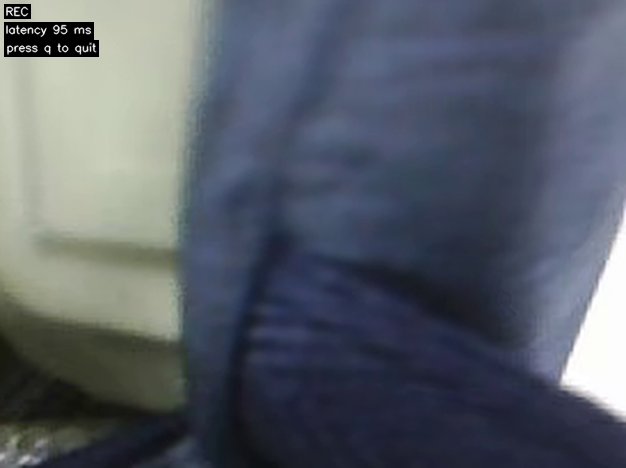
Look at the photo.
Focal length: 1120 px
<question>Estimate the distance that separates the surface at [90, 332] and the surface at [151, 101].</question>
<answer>Around 37 millimeters.</answer>
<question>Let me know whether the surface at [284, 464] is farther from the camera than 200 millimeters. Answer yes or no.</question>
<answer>no</answer>
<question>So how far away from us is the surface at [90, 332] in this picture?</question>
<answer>Approximately 168 millimeters.</answer>
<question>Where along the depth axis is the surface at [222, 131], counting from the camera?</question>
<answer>Somewhere near 152 millimeters.</answer>
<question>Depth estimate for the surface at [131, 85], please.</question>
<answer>About 155 millimeters from the camera.</answer>
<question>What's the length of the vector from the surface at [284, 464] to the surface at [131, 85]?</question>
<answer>Roughly 58 millimeters in a straight line.</answer>
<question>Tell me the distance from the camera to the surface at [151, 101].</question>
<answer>The surface at [151, 101] sits about 154 millimeters away.</answer>
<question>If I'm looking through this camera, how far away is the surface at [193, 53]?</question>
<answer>It's roughly 152 millimeters from the lens.</answer>
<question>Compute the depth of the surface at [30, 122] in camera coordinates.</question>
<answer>It's 161 millimeters away.</answer>
